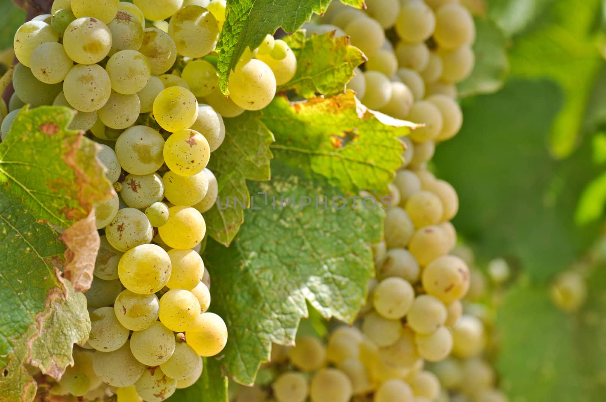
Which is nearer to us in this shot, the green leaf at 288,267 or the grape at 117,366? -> the grape
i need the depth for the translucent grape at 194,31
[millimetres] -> 253 mm
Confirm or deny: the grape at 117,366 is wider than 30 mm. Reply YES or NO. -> NO
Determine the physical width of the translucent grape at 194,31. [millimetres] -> 15 mm
